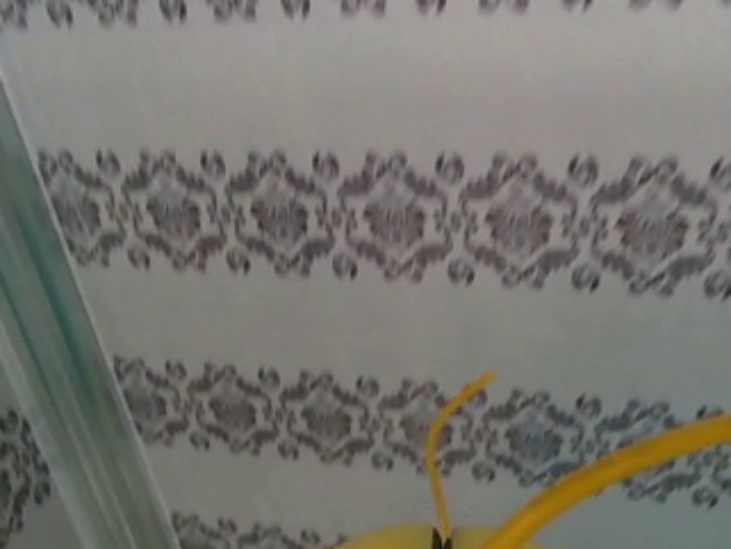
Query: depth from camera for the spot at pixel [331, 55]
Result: 391 millimeters
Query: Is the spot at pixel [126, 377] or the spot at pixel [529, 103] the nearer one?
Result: The spot at pixel [529, 103]
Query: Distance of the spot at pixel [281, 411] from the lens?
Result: 526 millimeters
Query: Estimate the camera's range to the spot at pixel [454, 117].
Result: 389 millimeters
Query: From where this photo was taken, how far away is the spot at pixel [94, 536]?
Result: 593 millimeters
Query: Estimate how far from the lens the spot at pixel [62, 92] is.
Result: 449 millimeters
